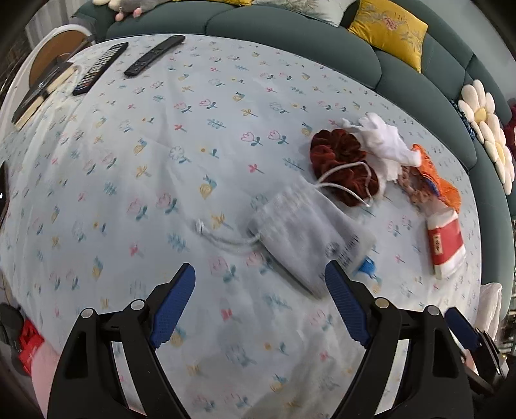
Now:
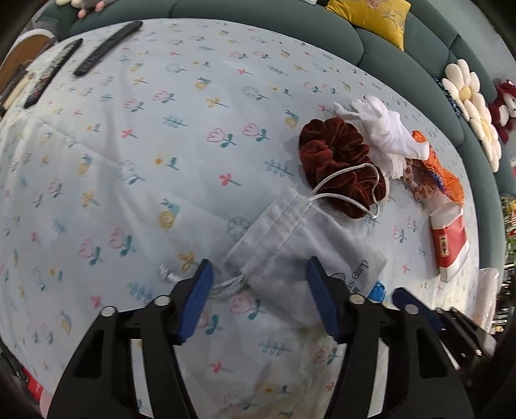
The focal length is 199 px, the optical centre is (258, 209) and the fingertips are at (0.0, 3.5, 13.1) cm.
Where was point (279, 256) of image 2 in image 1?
[288, 224]
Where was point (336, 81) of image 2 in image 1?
[347, 100]
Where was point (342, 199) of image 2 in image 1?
[340, 188]
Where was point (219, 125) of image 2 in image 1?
[250, 129]
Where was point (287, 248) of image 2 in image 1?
[295, 219]
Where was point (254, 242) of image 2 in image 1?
[270, 211]
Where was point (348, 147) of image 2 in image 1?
[348, 152]
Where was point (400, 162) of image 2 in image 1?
[395, 167]
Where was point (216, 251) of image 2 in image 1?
[241, 216]
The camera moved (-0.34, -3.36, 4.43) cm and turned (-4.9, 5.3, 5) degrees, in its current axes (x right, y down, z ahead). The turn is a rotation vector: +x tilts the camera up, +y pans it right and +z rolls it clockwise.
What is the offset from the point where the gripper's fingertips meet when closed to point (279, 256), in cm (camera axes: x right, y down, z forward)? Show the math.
In image 1: (288, 224)
Lens distortion: small
With the camera's turn undone = (288, 224) rotated by (4.9, -5.3, -5) degrees = (270, 205)
Shift in y = 205 - 256 = -51 px
Pixels from centre = 205 - 209 = -4 px
Depth = (focal length * move down - pixels from centre * move ahead) / shift = (199 * (-3.36) - (-4) * 4.43) / (-51) = (-668.64 - (-17.72)) / (-51) = -650.92 / (-51) = 12.8 cm
Right of the camera = (x - centre x) * depth / focal length = (279 - 258) * 12.8 / 199 = 1.4 cm
Down from the camera = (y - centre y) * depth / focal length = (256 - 209) * 12.8 / 199 = 3.0 cm
Offset = (right, down, depth) - fingertips = (1.4, 3.0, 12.8) - (0.0, 3.5, 13.1) = (1.4, -0.5, -0.3) cm
Would closing now pinch that exact spot? yes
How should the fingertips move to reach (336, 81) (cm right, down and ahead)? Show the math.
In image 1: (347, 100)
Lens distortion: too large to triangulate
Estimated depth ≈ 22.0 cm
Right of the camera ≈ 10.9 cm
Down from the camera ≈ -17.9 cm
Offset = (right, down, depth) - fingertips = (10.9, -17.9, 22.0) - (0.0, 3.5, 13.1) = (10.9, -21.4, 8.9) cm
Would closing now pinch that exact spot? no
